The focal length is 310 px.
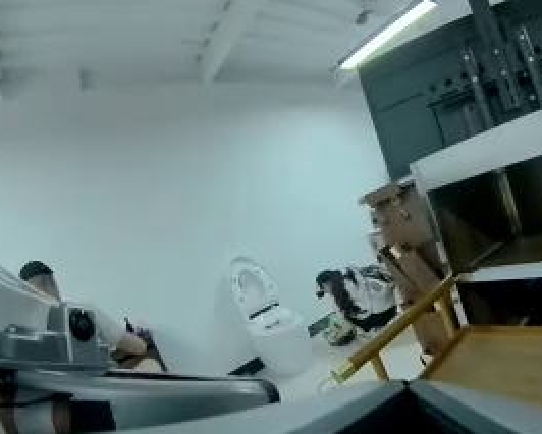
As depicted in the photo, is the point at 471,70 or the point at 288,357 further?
the point at 288,357

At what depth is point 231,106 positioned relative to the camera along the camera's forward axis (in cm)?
320.2

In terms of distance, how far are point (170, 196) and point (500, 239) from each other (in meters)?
2.552

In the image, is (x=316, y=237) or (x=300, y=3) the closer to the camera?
(x=300, y=3)

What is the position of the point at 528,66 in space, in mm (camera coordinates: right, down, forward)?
(826, -558, 742)

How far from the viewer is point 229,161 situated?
3.062m

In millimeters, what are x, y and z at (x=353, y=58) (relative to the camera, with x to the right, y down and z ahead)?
(668, -1499, 2671)

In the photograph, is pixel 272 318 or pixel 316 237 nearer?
pixel 272 318

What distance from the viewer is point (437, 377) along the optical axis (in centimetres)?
49.0

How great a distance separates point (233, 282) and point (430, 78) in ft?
6.962

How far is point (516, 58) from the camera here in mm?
801

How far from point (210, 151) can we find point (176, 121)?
1.379 feet

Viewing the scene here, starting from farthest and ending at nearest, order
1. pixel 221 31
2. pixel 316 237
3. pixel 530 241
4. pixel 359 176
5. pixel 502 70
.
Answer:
pixel 359 176 > pixel 316 237 > pixel 221 31 > pixel 502 70 > pixel 530 241

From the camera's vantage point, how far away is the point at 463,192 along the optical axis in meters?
0.749

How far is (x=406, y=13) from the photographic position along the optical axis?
2088mm

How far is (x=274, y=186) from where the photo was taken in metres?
3.173

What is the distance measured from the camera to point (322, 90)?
147.14 inches

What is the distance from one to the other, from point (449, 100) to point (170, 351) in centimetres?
254.7

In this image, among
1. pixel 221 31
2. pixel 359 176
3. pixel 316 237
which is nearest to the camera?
pixel 221 31

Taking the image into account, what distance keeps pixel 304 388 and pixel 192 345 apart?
98.1cm

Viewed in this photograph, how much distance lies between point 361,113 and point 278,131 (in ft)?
4.325

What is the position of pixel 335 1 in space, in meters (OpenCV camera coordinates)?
(0.422, -1.969, 2.507)

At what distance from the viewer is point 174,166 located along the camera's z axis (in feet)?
9.400
